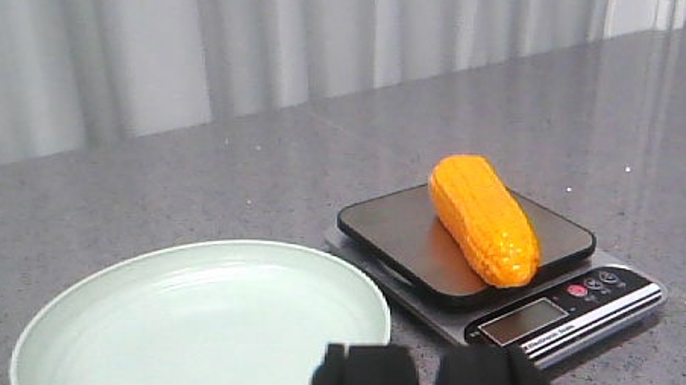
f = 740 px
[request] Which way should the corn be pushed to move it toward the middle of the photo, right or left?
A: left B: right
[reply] A
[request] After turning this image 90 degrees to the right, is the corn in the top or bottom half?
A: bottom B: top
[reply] A
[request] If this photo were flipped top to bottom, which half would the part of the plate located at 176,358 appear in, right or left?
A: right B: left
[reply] B
